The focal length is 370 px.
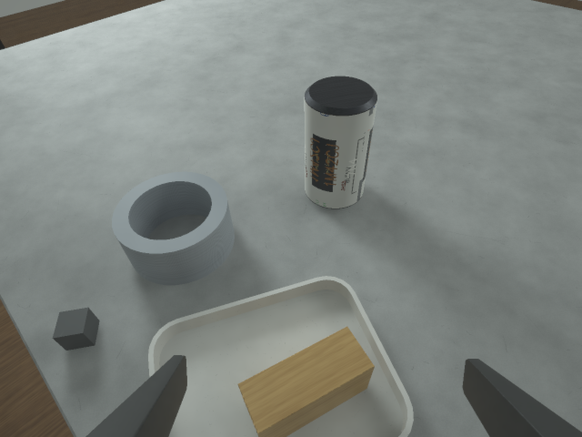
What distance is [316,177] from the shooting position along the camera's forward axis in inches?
14.88

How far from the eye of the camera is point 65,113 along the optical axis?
55.7 centimetres

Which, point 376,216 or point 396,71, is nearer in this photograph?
point 376,216

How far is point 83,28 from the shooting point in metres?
0.786

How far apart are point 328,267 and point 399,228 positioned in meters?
0.089

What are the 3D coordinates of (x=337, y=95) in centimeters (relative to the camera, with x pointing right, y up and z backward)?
(4.2, 11.0, -33.1)

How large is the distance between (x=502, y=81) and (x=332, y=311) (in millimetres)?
494

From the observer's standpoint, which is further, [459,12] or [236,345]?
[459,12]

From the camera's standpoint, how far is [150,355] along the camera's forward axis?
0.281 meters

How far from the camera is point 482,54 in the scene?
2.134ft

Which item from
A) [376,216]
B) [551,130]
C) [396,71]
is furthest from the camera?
[396,71]

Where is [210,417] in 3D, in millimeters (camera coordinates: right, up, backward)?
(-57, -141, -265)

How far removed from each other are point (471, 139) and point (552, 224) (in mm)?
152

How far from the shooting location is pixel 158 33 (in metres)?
0.757

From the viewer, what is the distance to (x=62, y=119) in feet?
1.788

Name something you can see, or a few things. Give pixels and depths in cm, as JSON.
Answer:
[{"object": "can", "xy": [337, 139], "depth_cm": 33.5}, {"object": "cube", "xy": [76, 329], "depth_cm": 29.3}, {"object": "tray", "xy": [264, 342], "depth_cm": 30.1}, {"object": "block", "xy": [306, 384], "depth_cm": 23.7}]

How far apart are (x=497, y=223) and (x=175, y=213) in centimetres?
33.8

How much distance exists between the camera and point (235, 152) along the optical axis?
0.479m
